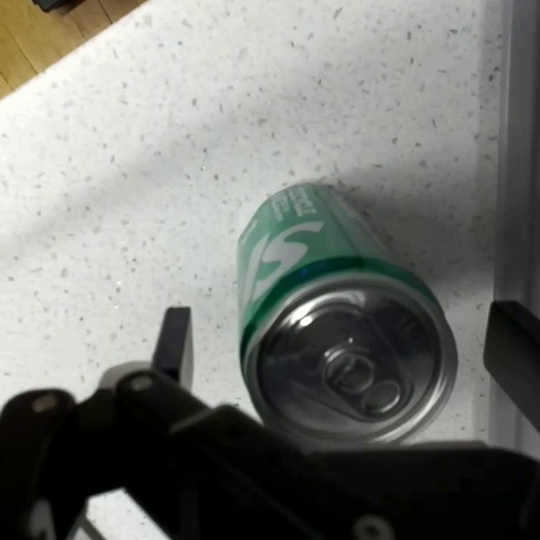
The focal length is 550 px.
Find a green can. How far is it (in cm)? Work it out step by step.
Pixel: (340, 311)
Edges: (238, 318), (442, 311)
Span in the image = sqrt((442 - 238)^2 + (318 - 311)^2) = 204 px
True span: about 5.2 cm
Distance from the camera = focal length * true span / span in the image = 550 * 5.2 / 204 = 14.0 cm
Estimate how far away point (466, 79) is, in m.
0.219
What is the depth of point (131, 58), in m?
0.219
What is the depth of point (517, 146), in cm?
22.3
